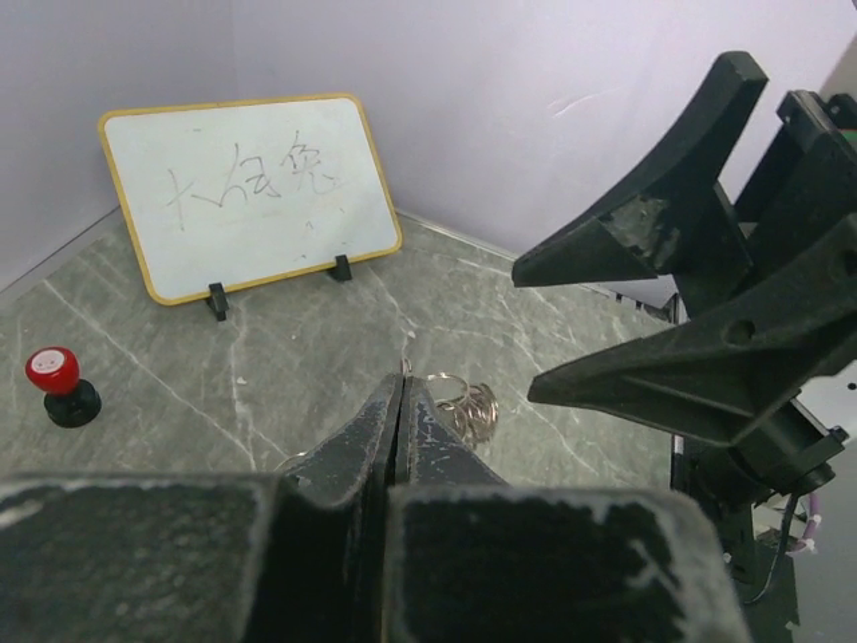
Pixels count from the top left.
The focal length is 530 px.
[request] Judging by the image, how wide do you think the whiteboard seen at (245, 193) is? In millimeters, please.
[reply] 208mm
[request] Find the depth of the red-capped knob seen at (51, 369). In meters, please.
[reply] 0.419m
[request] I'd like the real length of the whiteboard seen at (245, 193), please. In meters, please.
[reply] 0.300m
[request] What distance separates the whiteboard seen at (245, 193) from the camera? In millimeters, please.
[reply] 593mm
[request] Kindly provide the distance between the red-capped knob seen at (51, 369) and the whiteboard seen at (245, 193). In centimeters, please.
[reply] 27.2cm
